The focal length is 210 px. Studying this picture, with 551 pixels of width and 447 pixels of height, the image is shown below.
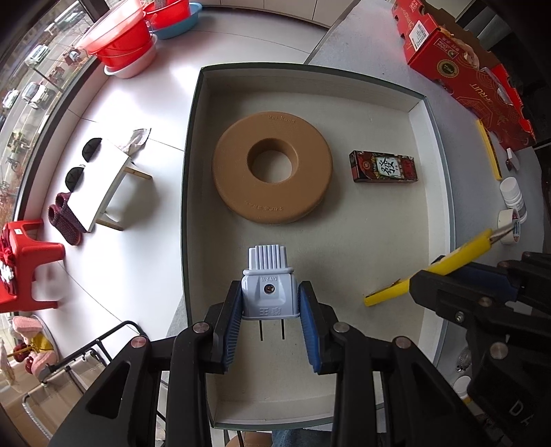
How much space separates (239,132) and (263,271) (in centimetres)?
9.6

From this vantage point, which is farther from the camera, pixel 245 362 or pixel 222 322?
pixel 245 362

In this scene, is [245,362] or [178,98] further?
[178,98]

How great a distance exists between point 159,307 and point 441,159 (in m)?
0.849

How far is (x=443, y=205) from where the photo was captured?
137mm

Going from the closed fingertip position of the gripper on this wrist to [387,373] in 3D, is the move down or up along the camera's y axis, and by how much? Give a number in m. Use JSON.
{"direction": "down", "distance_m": 0.019}

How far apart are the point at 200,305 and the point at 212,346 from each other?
0.223 ft

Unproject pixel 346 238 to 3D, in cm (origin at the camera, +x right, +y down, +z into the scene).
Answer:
(5.7, 0.3, 15.2)

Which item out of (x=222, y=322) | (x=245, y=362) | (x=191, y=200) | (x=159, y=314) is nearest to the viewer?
(x=222, y=322)

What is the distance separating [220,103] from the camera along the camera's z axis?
0.491 feet

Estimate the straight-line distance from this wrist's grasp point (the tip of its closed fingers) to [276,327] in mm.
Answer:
39

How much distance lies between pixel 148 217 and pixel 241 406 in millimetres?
715

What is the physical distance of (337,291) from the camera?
151 mm

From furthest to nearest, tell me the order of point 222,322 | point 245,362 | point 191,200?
point 245,362
point 191,200
point 222,322

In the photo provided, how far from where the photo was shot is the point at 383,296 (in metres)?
0.129

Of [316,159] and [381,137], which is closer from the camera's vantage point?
[316,159]

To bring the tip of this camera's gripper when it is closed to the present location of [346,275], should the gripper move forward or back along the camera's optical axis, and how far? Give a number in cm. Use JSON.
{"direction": "forward", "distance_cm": 2.1}

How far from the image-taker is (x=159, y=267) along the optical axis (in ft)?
2.221

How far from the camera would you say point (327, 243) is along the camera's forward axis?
0.151m

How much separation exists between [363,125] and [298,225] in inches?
4.31

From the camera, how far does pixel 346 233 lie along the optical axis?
0.499 feet

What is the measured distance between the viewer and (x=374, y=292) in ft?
0.500

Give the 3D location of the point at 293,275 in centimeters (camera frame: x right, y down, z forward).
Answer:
(1.2, 2.2, 11.2)

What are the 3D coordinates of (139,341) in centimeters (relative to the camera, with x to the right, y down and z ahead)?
(-5.1, 4.2, 6.3)

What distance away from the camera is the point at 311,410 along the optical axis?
133 millimetres

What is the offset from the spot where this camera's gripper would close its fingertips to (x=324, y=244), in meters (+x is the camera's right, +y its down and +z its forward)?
(0.040, -0.027, 0.020)

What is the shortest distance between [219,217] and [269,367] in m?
0.125
